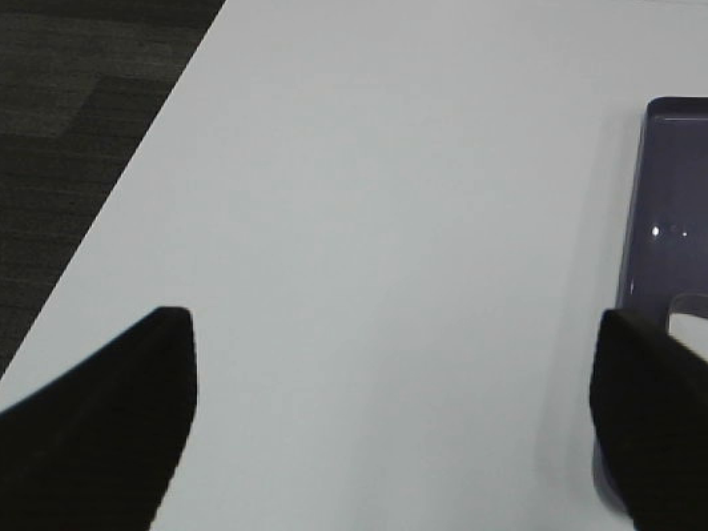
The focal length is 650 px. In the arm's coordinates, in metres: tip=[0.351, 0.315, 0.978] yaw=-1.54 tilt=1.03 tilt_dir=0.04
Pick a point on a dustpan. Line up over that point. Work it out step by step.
Dustpan: at (700, 205)
Spot straight below the gripper: below the image
Gap right in the image ≈ 0.212 m
Gap up in the image ≈ 0.220 m
Image right, in the arm's axes = (cos(yaw), sin(yaw)) = (cos(-1.54), sin(-1.54)) = (0.031, -1.000)
Image up, in the arm's axes = (-sin(yaw), cos(yaw)) = (1.000, 0.031)
Move = gap right * image right + gap up * image up = 0.212 * (0.031, -1.000) + 0.220 * (1.000, 0.031) = (0.227, -0.205) m
New position = tip + move = (0.351, 0.315) + (0.227, -0.205) = (0.578, 0.110) m
Length of the move = sqrt(0.227^2 + (-0.205)^2) = 0.306 m
Lined up before the move (within 0.02 m)? 0.306 >= 0.02, so no
